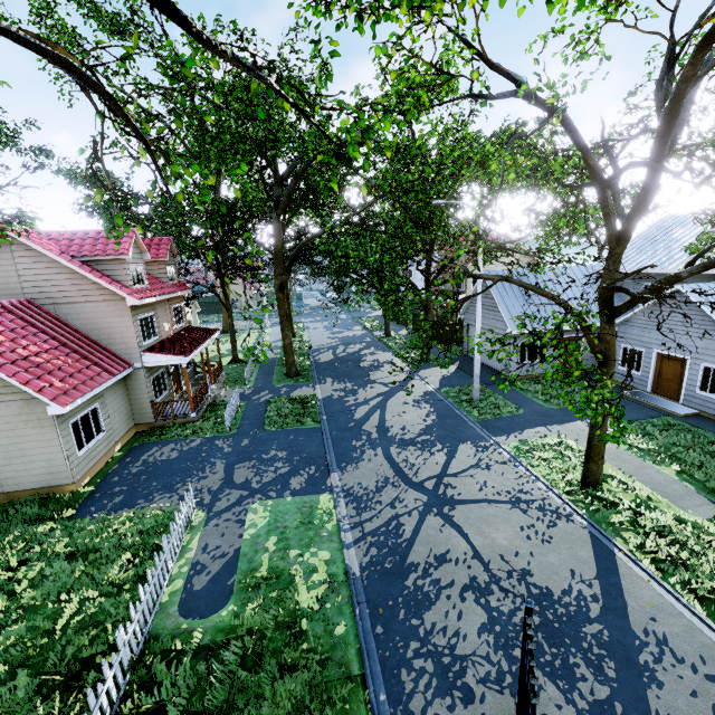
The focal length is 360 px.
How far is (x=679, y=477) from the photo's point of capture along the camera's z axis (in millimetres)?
11953

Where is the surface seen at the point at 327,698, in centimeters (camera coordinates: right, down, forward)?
(-54, 618, 647)

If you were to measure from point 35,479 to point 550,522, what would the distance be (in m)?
16.9

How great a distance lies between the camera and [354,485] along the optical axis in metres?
12.7

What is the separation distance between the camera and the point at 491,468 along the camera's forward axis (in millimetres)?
13219

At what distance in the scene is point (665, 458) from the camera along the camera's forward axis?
12.9 m

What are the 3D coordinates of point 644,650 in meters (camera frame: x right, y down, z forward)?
(5.57, 5.70, 6.95)

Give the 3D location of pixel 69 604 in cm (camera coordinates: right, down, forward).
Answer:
(-654, 563, 813)

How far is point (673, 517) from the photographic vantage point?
33.3ft

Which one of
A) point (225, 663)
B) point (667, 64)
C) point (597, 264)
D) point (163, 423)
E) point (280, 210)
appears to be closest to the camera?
point (225, 663)

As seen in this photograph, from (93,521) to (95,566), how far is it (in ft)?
7.35

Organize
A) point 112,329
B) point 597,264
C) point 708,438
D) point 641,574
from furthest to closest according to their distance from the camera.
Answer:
point 597,264 → point 112,329 → point 708,438 → point 641,574

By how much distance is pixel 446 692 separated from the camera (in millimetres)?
6461

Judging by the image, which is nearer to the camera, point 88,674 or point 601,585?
point 88,674

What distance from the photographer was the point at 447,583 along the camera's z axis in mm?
8617

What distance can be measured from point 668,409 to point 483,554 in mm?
13210

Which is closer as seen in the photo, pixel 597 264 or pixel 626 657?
pixel 626 657

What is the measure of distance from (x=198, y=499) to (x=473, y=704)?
9129 mm

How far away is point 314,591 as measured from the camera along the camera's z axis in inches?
338

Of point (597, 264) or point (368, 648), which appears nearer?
point (368, 648)

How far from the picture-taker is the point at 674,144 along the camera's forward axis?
8094 mm

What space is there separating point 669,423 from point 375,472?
1279 cm

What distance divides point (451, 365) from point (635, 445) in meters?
12.8
